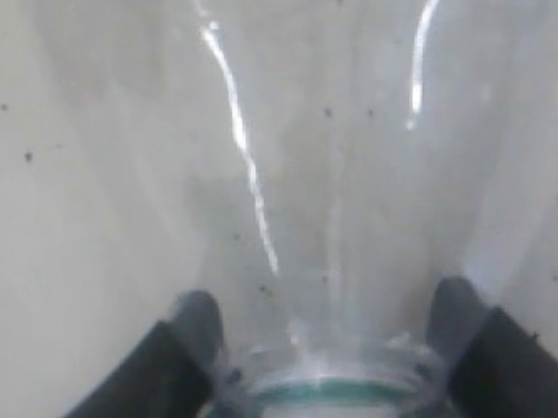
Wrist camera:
1. Can you tell how much farther the camera is from point (373, 285) than from point (515, 370)? Answer in cm. Tell me briefly.
Depth difference is 3.6cm.
2. Let me check the distance from point (480, 20) to point (515, 370). Answer in cm. Tell me briefly.
I'd say 5.6cm.
3. Point (480, 20) closer than 5cm to the lens? Answer yes or no.
no
4. What's the distance to point (256, 117) from the camera position? Answer in cm. Tell me briefly.
I'd say 13.4cm.
